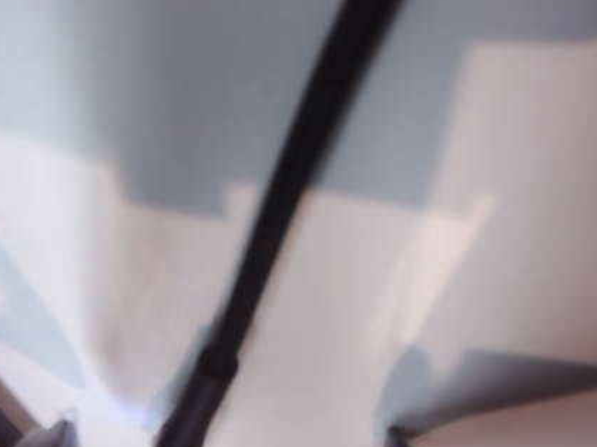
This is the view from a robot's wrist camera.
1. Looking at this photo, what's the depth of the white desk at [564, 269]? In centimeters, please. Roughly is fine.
~7 cm.
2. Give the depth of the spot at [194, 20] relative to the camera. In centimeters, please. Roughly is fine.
~5 cm.
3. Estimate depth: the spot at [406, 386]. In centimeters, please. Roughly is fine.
~9 cm.
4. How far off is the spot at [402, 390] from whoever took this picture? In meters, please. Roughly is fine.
~0.09 m.
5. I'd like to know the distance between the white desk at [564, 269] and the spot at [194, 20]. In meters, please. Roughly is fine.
~0.05 m.
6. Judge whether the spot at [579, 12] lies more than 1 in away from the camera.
Yes.
